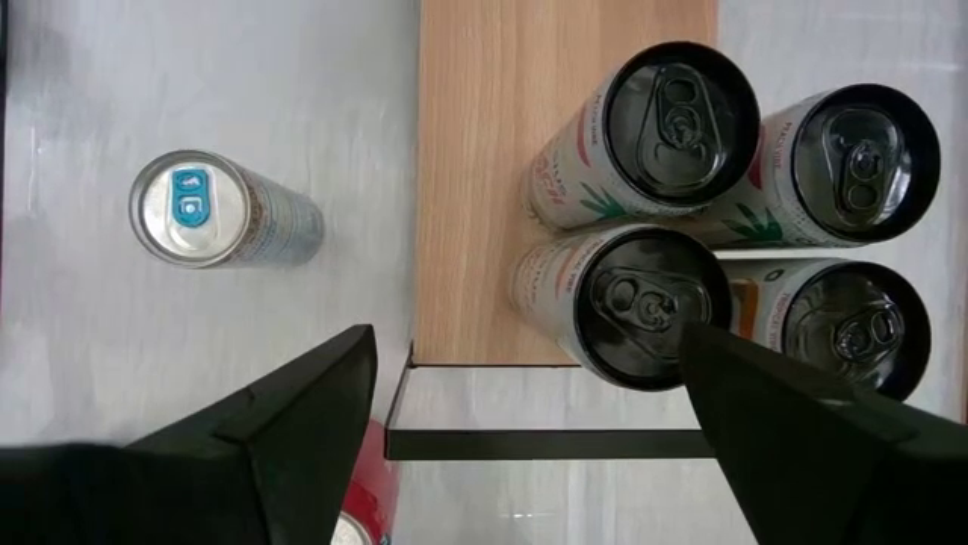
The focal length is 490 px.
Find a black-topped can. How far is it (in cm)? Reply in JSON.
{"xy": [838, 188], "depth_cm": 16.7}
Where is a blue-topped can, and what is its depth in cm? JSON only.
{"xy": [217, 218], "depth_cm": 21.2}
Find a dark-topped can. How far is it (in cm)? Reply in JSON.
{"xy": [613, 286], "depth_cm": 16.1}
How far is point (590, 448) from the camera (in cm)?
17.9
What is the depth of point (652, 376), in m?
0.160
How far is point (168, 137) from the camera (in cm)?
33.6
